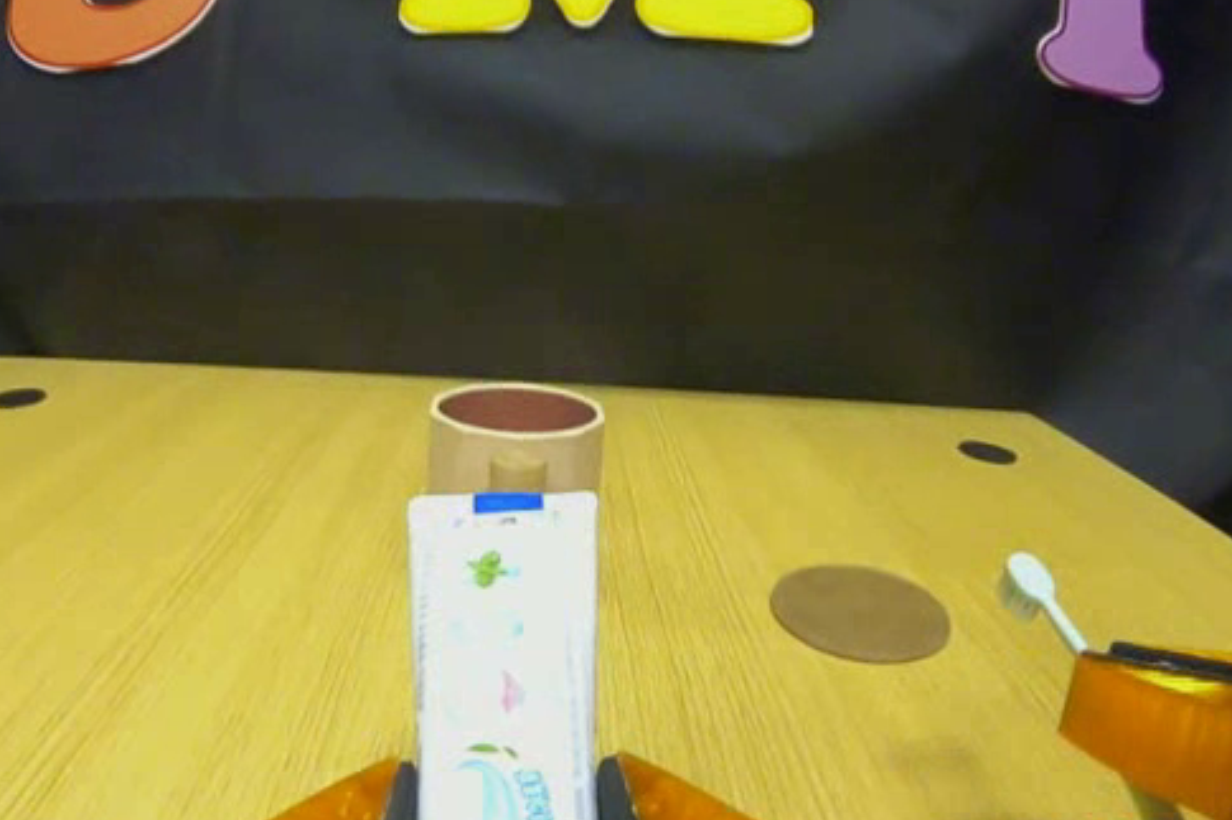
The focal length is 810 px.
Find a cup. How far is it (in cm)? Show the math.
Position in the image: (519, 440)
Opposite edges: (430, 439), (603, 439)
Apparent size = 603 − 430 = 173 px
Actual size ≈ 6.9 cm
Distance = focal length × actual size ÷ apparent size = 810 × 6.9 ÷ 173 = 32.3 cm
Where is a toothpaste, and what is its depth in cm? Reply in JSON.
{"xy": [506, 783], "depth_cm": 12.1}
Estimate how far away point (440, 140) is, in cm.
61.7
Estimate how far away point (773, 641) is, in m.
0.345
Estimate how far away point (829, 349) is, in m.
0.675
